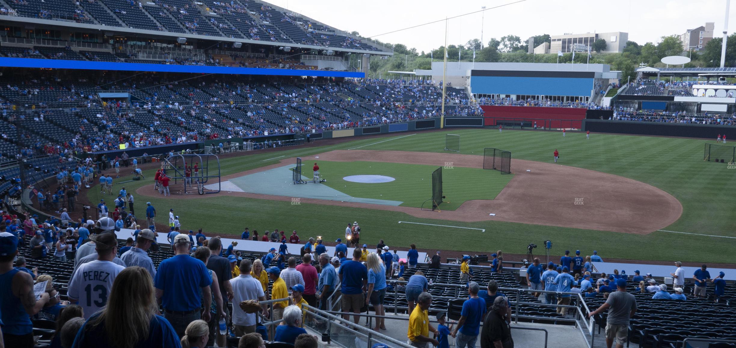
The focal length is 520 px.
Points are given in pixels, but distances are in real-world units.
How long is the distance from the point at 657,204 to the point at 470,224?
39.7ft

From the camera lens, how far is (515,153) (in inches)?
1917

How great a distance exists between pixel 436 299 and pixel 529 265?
5.22 meters

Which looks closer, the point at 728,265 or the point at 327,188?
the point at 728,265

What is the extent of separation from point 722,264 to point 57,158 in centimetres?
3755

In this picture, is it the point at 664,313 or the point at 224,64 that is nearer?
the point at 664,313

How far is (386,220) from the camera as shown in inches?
1030

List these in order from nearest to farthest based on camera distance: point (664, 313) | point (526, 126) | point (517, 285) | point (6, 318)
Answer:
point (6, 318) < point (664, 313) < point (517, 285) < point (526, 126)

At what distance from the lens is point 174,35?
54156 millimetres

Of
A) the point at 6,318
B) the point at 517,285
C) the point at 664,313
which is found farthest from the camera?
the point at 517,285

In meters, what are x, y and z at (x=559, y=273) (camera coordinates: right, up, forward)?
(5.77, -2.98, 15.56)

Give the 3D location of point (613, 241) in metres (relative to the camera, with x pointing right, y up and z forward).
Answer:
(10.93, -3.01, 23.06)

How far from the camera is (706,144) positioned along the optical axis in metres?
52.3

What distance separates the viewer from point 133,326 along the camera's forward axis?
3168 millimetres

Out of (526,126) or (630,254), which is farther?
(526,126)

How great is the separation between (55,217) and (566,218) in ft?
82.6

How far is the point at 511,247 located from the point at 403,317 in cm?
1503

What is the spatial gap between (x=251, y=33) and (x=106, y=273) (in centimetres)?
6257

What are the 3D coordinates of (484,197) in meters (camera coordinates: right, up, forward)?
(6.98, -1.43, 31.02)

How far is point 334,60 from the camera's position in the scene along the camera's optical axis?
3056 inches

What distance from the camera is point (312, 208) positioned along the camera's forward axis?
28391 mm

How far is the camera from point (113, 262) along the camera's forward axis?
213 inches

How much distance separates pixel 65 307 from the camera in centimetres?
481
